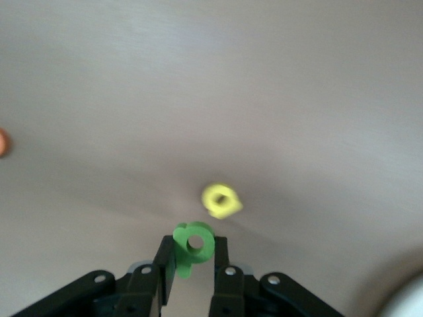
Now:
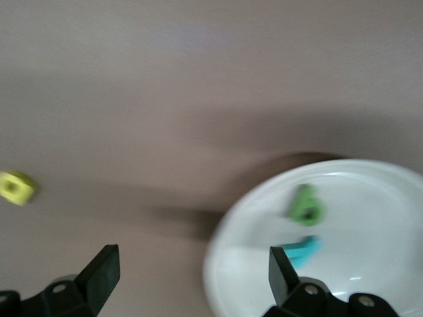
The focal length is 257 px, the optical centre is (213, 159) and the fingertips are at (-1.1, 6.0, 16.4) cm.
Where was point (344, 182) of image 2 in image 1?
out of view
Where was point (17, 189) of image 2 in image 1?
[226, 201]
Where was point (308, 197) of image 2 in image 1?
out of view
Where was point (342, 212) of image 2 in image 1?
out of view
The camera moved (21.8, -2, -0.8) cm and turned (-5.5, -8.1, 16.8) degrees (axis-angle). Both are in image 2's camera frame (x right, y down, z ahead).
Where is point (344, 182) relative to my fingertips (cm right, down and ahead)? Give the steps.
In image 1: out of view, so can't triangulate
Depth by eye ≈ 19.6 cm
Right of the camera = (x − centre x) × depth ÷ focal length = (344 − 213) × 19.6 ÷ 257 = 10.0 cm
Down from the camera = (y − centre y) × depth ÷ focal length = (182 − 159) × 19.6 ÷ 257 = 1.8 cm
Offset = (right, down, depth) − fingertips = (10.0, 1.8, 19.6) − (-1.1, 6.0, 16.4) = (11.1, -4.2, 3.2) cm
Is that point where the fingertips would close? no
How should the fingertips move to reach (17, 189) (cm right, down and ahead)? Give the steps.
In image 1: (226, 201)
Lens distortion: small
With the camera's turn undone = (226, 201) rotated by (5.5, 8.1, -16.8) degrees = (270, 166)
Shift in x = 270 − 17 = 253 px
Pixels from centre = 270 − 213 = 57 px
Depth = (focal length × move right − pixels from centre × move ahead) ÷ shift = (257 × 21.8 − 57 × (-0.8)) ÷ 253 = (5602.6 − (-45.6)) ÷ 253 = 5648.2 ÷ 253 = 22.3 cm
Right of the camera ≈ -17.3 cm
Down from the camera ≈ 2.6 cm
Offset = (right, down, depth) − fingertips = (-17.3, 2.6, 22.3) − (-1.1, 6.0, 16.4) = (-16.2, -3.4, 5.9) cm
Is that point where the fingertips would close? no
